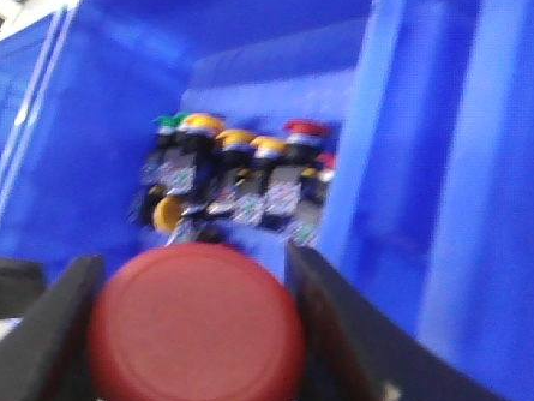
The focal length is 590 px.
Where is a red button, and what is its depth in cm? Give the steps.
Location: (196, 336)
Edges: (89, 339), (303, 339)
Apparent span = 303 − 89 = 214 px
Actual span ≈ 3.4 cm
Distance from the camera = focal length × actual span / apparent span = 590 × 3.4 / 214 = 9.4 cm
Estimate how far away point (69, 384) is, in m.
0.085
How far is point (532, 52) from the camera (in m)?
0.208
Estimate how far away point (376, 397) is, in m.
0.068
